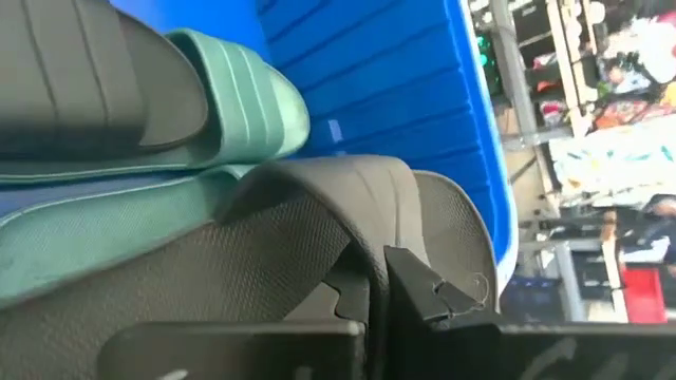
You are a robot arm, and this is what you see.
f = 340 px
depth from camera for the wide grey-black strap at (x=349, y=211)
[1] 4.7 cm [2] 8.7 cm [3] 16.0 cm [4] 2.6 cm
[2] 8.7 cm

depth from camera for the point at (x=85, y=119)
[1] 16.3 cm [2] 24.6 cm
[1] 16.3 cm

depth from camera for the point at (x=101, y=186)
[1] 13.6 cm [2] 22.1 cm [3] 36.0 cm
[2] 22.1 cm

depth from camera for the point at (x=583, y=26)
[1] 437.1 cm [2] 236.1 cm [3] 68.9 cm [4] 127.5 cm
[2] 236.1 cm

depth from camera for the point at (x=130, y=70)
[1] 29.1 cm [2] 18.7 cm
[2] 18.7 cm

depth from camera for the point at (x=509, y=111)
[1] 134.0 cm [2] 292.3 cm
[2] 292.3 cm

